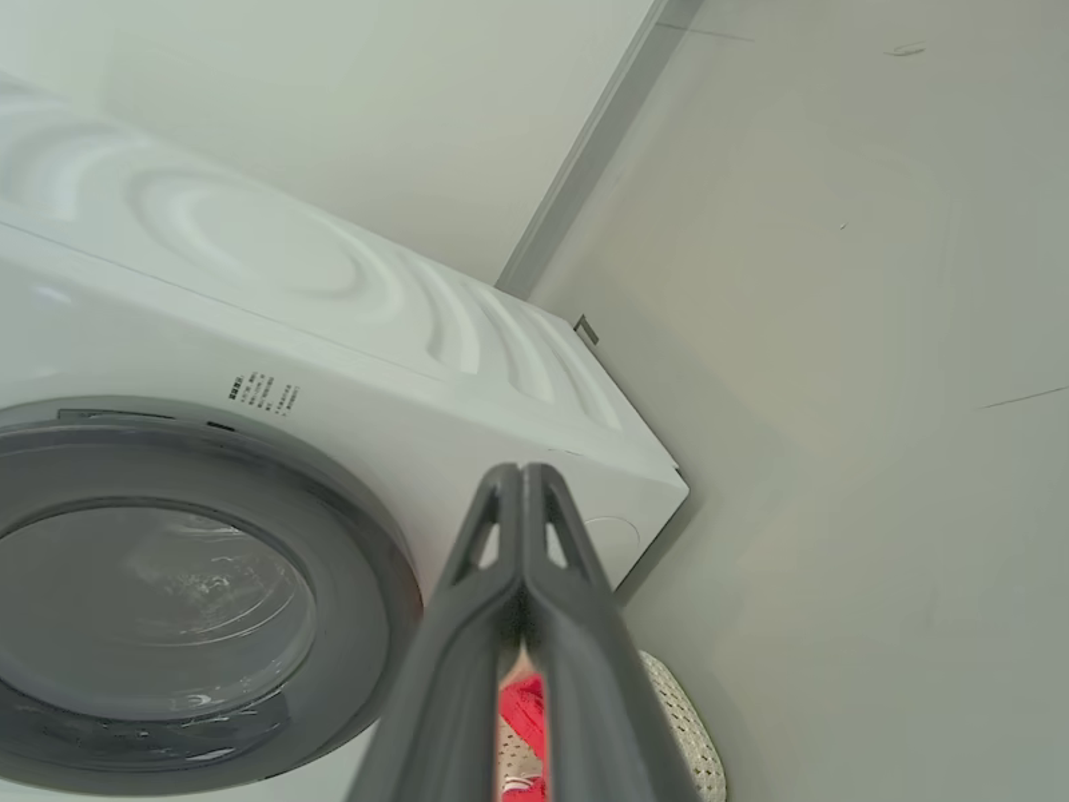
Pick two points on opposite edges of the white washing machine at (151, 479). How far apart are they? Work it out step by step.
Physical size ≈ 68.9 cm
Endpoints: (129, 794), (175, 150)
Size in the image = √((175 − 129)² + (794 − 150)²) = 646 px
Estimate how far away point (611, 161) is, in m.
1.016
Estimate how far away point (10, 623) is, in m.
0.597
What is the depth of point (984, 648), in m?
0.404
